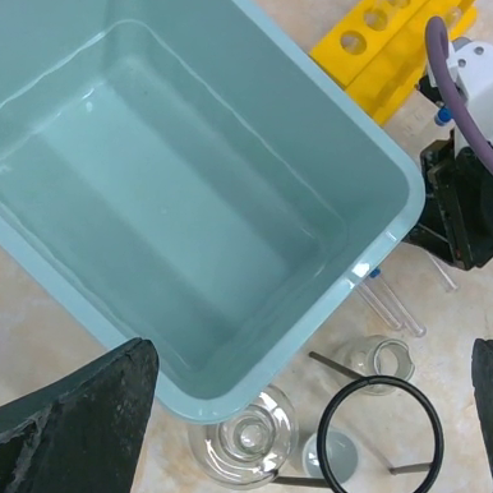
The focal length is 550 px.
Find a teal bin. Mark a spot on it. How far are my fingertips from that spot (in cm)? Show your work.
Where the fingertips would meet: at (311, 354), depth ≈ 14.9 cm
Teal bin: at (109, 106), depth ≈ 46.1 cm
Ahead = object depth − fingertip depth = 46.1 − 14.9 = 31.2 cm
Right of the fingertips ≈ -17.0 cm
Down from the fingertips ≈ -16.7 cm
Distance = √(ahead² + right² + down²) = √(31.2² + (-17.0)² + (-16.7)²) = 39.3 cm
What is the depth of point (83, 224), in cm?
43.7
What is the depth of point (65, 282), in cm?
28.9
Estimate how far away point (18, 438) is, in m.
0.08
